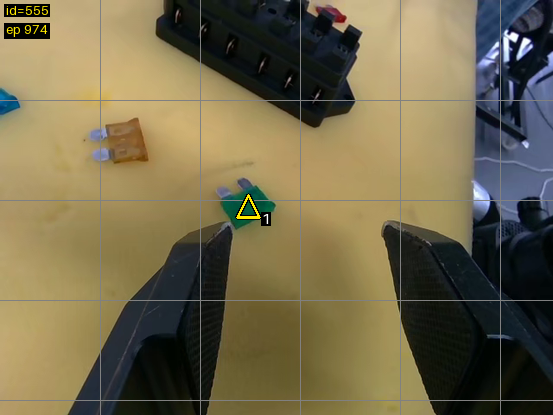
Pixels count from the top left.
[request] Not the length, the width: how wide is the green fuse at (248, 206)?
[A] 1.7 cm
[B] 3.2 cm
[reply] A
